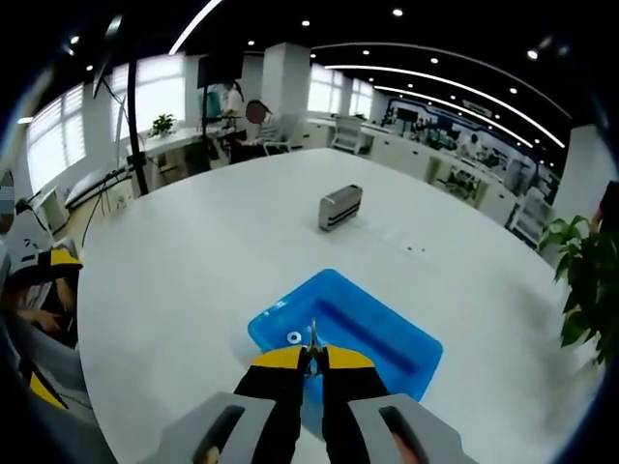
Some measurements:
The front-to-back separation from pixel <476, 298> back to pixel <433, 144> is 12ft.
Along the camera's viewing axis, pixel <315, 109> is 15ft out.
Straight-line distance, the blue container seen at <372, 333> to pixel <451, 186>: 14ft.
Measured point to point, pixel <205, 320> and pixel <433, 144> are 18ft apart.
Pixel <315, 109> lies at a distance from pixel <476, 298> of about 19ft.
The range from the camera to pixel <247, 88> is 10ft.
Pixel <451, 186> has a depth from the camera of 11ft.
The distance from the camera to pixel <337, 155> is 3ft.
